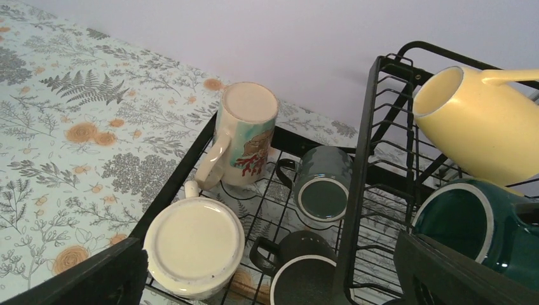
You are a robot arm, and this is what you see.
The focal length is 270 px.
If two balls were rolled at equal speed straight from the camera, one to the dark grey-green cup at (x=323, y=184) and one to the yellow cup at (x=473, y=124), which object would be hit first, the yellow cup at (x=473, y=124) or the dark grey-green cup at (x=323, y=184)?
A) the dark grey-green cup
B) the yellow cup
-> B
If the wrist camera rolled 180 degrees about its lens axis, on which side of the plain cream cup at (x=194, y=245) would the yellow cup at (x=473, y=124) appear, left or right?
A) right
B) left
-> B
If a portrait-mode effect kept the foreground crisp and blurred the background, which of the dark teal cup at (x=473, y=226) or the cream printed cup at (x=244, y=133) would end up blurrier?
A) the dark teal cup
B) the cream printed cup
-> B
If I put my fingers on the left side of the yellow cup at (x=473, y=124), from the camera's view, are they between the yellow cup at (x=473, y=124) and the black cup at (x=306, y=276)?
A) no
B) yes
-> B
